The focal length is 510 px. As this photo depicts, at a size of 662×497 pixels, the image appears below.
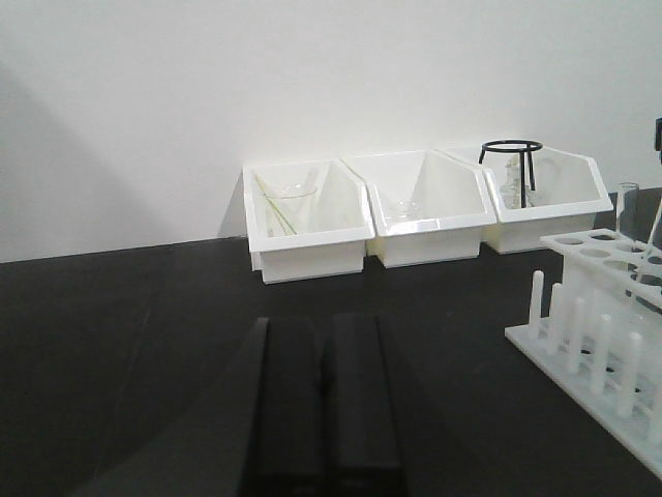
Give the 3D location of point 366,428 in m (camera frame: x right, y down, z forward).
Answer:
(0.007, 0.031, 0.078)

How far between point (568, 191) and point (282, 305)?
1.462 feet

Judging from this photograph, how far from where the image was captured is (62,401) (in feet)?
1.467

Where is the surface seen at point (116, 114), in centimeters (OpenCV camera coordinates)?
(-30.1, -16.6, 76.2)

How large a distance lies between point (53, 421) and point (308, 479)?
0.430 m

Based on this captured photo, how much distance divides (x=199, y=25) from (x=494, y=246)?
52.4 cm

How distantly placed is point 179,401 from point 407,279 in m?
0.315

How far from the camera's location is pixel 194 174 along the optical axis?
806 mm

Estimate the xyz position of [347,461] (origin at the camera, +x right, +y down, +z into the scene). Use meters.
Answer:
(0.004, 0.033, 0.071)

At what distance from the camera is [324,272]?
656 mm

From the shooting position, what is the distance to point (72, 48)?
727 mm

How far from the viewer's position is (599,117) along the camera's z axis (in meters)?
0.884

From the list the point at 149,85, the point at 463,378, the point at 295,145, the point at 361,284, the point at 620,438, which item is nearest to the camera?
the point at 620,438

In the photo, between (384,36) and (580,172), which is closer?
(580,172)

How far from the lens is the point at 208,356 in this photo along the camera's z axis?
49.9 centimetres

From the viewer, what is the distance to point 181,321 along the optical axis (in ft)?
1.876

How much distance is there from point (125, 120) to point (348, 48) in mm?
353

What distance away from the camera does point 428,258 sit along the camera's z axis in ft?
2.212

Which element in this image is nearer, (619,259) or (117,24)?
(619,259)

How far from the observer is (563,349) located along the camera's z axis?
0.449 meters

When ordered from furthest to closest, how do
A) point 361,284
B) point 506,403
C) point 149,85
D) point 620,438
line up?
1. point 149,85
2. point 361,284
3. point 506,403
4. point 620,438

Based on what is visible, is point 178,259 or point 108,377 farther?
point 178,259

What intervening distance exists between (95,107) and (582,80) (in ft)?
2.557
